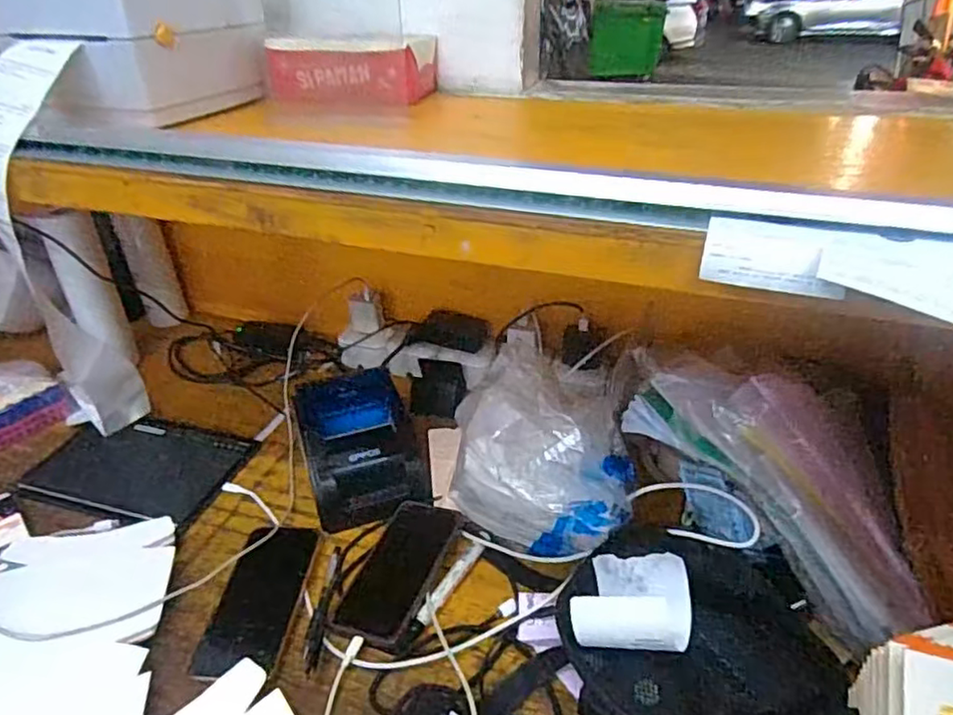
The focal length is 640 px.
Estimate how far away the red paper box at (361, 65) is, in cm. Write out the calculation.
Opposite edges: (266, 71), (437, 69)
Actual size ≈ 20.4 cm
Size in the image = √((437 - 266)² + (71 - 69)²) = 171 px
Depth = focal length · actual size / size in the image = 640 · 20.4 / 171 = 76.4 cm
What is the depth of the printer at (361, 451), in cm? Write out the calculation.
Opposite edges: (343, 374), (379, 521)
Actual size ≈ 17.8 cm
Size in the image = √((379 - 343)² + (521 - 374)²) = 151 px
Depth = focal length · actual size / size in the image = 640 · 17.8 / 151 = 75.4 cm
